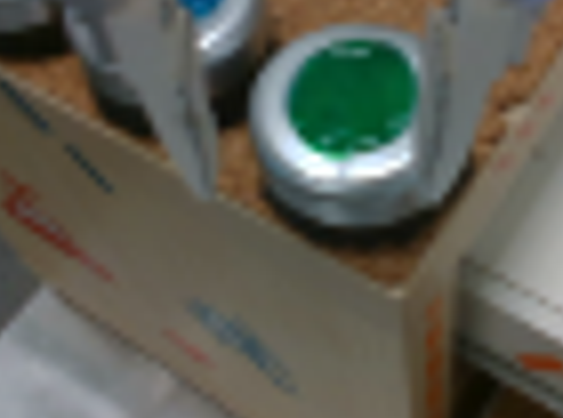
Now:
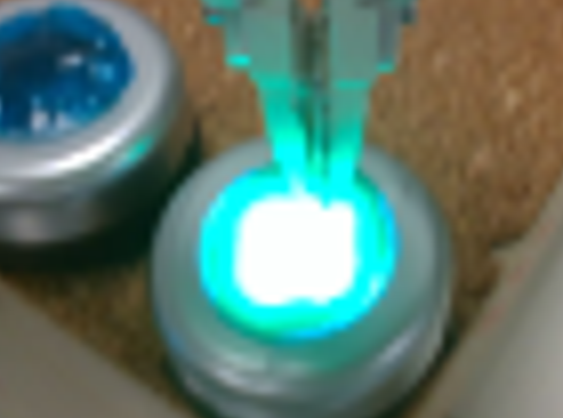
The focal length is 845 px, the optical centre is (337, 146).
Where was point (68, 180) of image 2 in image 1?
[189, 61]
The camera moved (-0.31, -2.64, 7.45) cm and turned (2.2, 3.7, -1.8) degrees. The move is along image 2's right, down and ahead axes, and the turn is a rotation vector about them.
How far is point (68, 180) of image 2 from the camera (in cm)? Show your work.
In image 1: (189, 61)
Lens distortion: small
With the camera's turn undone = (189, 61) rotated by (-2.2, -3.7, 1.8) degrees = (135, 87)
Disparity in y = 87 - 180 = -93 px
Pixels from centre = 87 - 146 = -59 px
Depth = (focal length * move down - pixels from centre * move ahead) / disparity = (845 * (-2.64) - (-59) * 7.45) / (-93) = (-2230.8 - (-439.55)) / (-93) = -1791.25 / (-93) = 19.3 cm
